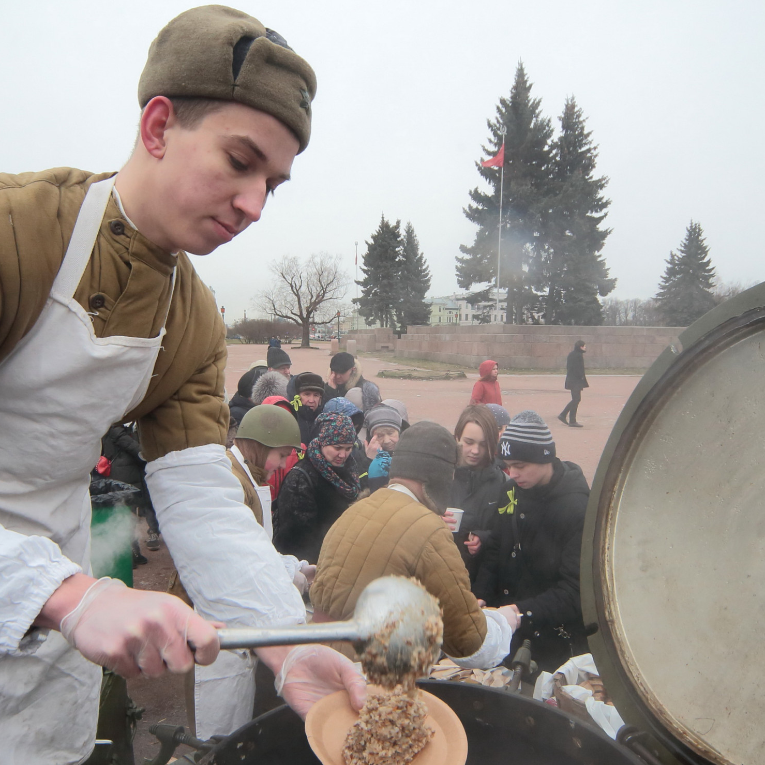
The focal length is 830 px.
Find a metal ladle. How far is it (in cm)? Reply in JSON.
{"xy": [369, 627], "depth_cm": 94.9}
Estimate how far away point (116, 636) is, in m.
0.808
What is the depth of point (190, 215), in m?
1.003
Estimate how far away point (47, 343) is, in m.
0.985
